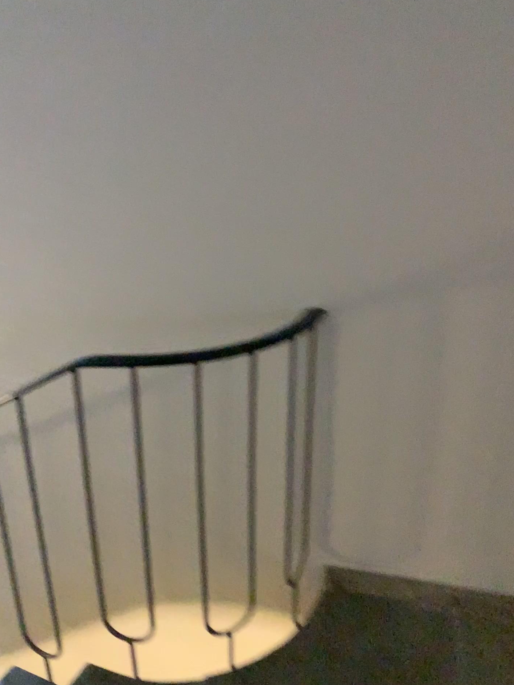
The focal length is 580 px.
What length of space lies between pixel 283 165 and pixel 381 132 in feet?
0.81

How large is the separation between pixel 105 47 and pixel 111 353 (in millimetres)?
825

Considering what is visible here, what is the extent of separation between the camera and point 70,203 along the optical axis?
1.61 meters

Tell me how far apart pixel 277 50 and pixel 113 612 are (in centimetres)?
193

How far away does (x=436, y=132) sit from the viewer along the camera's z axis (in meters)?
1.33

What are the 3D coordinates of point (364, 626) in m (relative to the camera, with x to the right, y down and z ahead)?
(0.31, 0.82, 1.69)

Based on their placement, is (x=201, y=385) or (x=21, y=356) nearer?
(x=201, y=385)

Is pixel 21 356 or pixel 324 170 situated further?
pixel 21 356

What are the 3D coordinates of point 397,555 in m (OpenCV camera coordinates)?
(0.43, 0.65, 1.76)

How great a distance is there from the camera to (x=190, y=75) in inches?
55.6

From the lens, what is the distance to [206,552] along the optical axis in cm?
194

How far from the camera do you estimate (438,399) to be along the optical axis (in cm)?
156

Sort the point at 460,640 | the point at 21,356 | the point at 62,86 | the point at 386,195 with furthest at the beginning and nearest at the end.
the point at 21,356 → the point at 460,640 → the point at 62,86 → the point at 386,195

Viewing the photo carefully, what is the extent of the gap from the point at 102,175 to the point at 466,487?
1.32m

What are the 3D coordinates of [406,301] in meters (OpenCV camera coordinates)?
(0.38, -0.10, 1.48)

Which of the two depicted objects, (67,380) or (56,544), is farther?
(56,544)

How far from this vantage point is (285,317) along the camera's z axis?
1583mm

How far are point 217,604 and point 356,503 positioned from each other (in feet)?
2.20

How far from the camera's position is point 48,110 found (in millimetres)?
1531

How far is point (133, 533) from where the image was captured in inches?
80.4

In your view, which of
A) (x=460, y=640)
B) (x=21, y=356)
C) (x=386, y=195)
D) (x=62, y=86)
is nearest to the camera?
(x=386, y=195)

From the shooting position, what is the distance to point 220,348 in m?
1.65

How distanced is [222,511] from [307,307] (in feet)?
2.48
